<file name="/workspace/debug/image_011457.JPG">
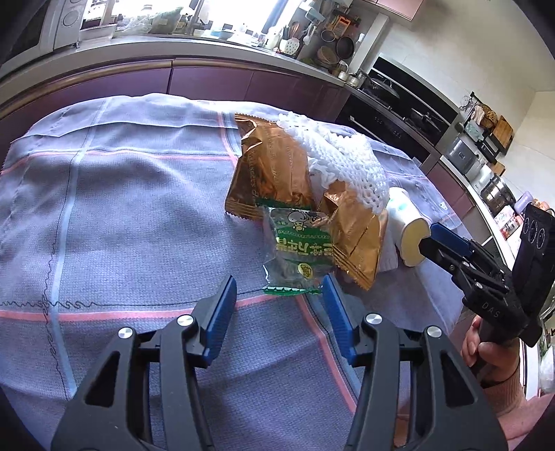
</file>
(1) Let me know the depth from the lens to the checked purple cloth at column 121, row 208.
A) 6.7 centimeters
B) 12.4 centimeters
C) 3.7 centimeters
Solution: B
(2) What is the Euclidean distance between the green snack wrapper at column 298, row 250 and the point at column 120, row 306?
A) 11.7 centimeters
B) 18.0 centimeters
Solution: A
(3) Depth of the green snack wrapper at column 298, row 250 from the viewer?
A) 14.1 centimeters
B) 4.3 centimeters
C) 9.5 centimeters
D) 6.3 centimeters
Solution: A
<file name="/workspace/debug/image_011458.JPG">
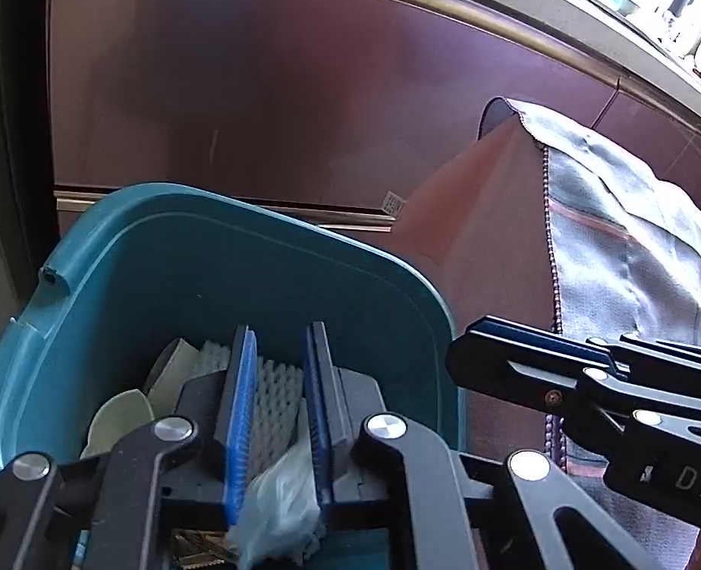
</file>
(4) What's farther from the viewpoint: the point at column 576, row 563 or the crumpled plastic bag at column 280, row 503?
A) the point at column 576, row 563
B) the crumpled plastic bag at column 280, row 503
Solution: B
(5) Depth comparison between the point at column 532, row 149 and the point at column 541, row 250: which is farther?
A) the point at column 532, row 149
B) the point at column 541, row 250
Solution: A
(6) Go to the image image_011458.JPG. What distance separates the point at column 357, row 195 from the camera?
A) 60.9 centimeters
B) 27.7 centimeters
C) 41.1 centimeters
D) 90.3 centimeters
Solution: A
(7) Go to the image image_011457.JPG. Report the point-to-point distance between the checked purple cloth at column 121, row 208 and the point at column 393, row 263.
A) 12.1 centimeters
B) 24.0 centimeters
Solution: B
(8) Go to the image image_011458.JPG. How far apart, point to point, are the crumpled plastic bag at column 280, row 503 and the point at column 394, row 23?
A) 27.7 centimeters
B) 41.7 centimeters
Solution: B
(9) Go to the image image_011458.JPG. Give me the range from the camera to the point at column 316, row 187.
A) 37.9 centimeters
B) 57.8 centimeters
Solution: B
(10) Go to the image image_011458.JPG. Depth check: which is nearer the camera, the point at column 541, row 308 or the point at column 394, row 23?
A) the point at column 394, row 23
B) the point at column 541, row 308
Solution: B
